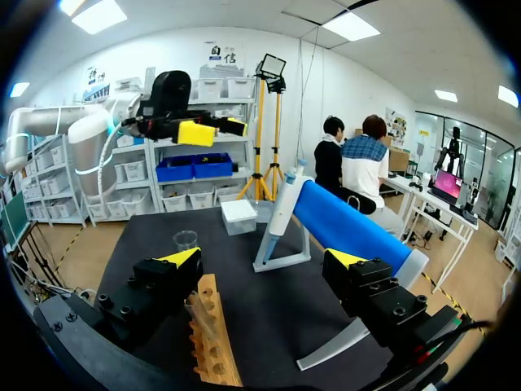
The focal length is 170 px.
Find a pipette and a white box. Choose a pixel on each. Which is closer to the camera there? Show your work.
Pipette: at (280, 208), depth: about 29.8 cm
White box: at (238, 217), depth: about 55.4 cm
Compare the depths: 29.8 < 55.4
Closer to the camera: pipette
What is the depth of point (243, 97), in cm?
163.2
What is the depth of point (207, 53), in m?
1.66
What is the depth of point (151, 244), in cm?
46.9
